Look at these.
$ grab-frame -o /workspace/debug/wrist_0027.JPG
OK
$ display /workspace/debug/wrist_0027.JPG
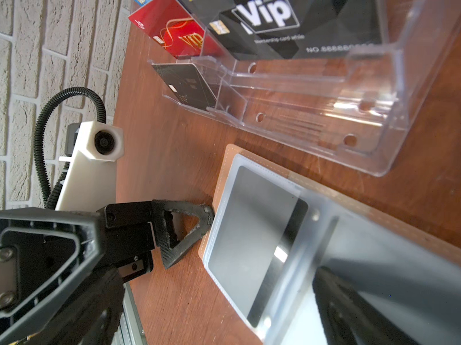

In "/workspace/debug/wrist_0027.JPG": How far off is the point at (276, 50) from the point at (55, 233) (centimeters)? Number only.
14.4
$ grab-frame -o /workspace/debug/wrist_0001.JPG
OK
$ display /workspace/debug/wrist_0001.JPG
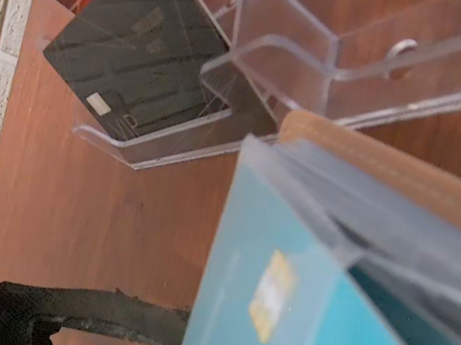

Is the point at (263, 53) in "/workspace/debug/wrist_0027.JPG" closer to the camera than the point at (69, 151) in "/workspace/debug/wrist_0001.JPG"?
Yes
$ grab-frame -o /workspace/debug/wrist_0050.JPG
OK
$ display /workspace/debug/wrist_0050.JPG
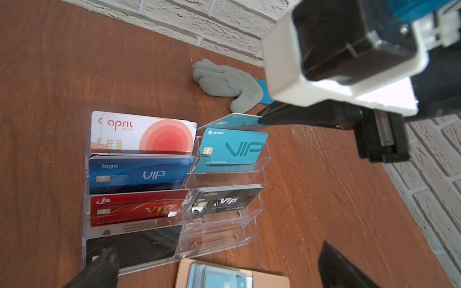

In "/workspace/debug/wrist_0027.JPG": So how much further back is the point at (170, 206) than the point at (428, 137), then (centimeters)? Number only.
10.7
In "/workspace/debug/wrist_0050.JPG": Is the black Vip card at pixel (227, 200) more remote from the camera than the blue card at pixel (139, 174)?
Yes
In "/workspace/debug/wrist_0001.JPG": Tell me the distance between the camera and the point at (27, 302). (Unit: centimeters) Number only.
13.9
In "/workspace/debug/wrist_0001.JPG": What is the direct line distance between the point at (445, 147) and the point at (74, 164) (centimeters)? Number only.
20.6
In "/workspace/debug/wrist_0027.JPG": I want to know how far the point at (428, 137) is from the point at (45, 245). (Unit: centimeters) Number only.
20.5
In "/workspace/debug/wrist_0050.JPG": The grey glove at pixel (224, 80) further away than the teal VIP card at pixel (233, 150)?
Yes
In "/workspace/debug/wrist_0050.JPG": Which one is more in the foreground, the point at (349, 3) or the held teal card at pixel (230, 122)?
point at (349, 3)
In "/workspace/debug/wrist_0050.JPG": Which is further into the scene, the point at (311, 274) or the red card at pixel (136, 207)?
point at (311, 274)
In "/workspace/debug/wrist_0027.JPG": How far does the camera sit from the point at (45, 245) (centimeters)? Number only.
11.2
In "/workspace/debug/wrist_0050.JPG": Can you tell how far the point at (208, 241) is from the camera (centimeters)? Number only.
27.1
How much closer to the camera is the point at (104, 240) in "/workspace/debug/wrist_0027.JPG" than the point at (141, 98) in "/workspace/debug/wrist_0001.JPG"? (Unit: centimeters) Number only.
7.5
